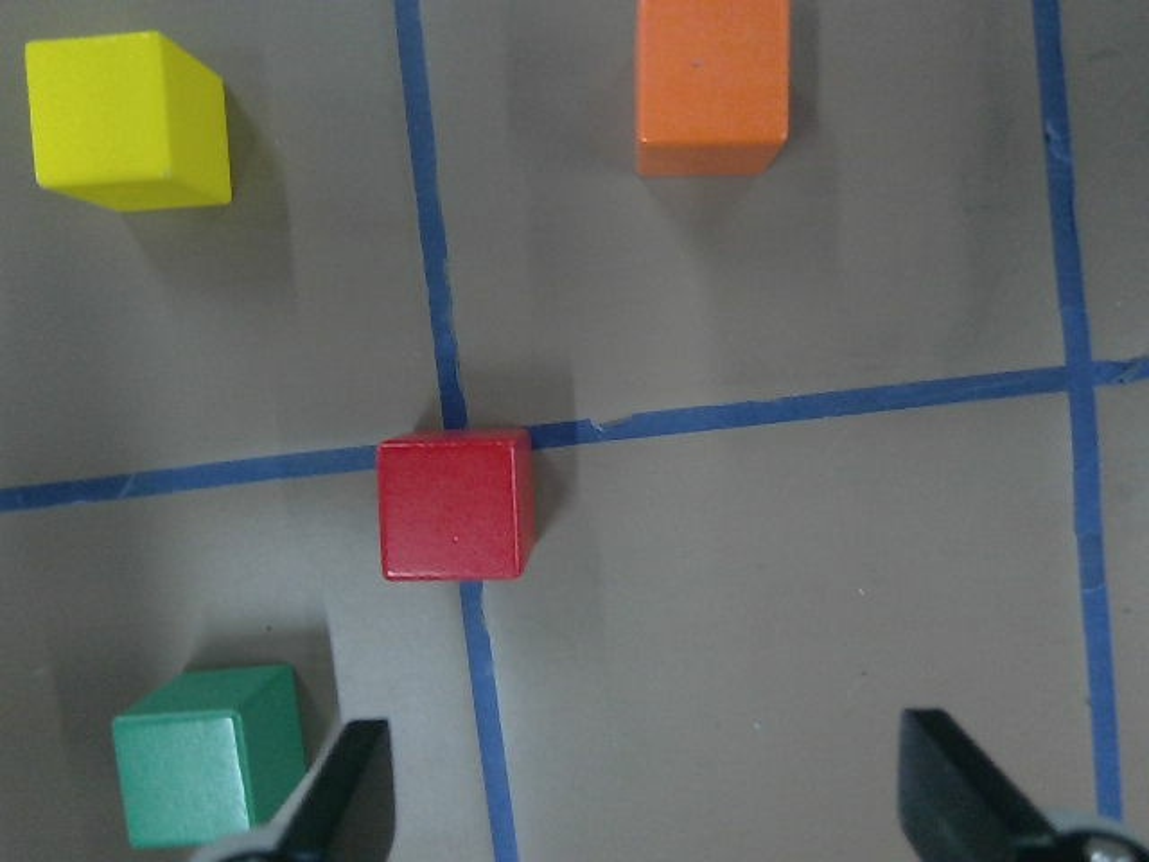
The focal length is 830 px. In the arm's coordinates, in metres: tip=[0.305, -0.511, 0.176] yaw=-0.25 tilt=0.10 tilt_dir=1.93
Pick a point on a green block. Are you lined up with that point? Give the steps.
Green block: at (209, 749)
Going straight down, the gripper lands at: (635, 570)
Gap right in the image ≈ -0.153 m
Gap up in the image ≈ -0.055 m
Image right, in the arm's axes = (cos(yaw), sin(yaw)) = (cos(-0.25), sin(-0.25)) = (0.969, -0.247)
Image up, in the arm's axes = (-sin(yaw), cos(yaw)) = (0.247, 0.969)
Move = gap right × image right + gap up × image up = -0.153 × (0.969, -0.247) + (-0.055) × (0.247, 0.969) = (-0.162, -0.016) m
Target = tip + move = (0.305, -0.511) + (-0.162, -0.016) = (0.143, -0.527) m
Length of the move = √((-0.162)² + (-0.016)²) = 0.163 m
Lined up (within 0.02 m)? 0.163 ≥ 0.02, so no
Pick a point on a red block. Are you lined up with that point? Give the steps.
Red block: at (456, 489)
Going straight down, the gripper lands at: (635, 570)
Gap right in the image ≈ -0.061 m
Gap up in the image ≈ 0.038 m
Image right, in the arm's axes = (cos(yaw), sin(yaw)) = (cos(-0.25), sin(-0.25)) = (0.969, -0.247)
Image up, in the arm's axes = (-sin(yaw), cos(yaw)) = (0.247, 0.969)
Move = gap right × image right + gap up × image up = -0.061 × (0.969, -0.247) + 0.038 × (0.247, 0.969) = (-0.050, 0.052) m
Target = tip + move = (0.305, -0.511) + (-0.050, 0.052) = (0.255, -0.459) m
Length of the move = √((-0.050)² + 0.052²) = 0.072 m
Lined up (within 0.02 m)? 0.072 ≥ 0.02, so no
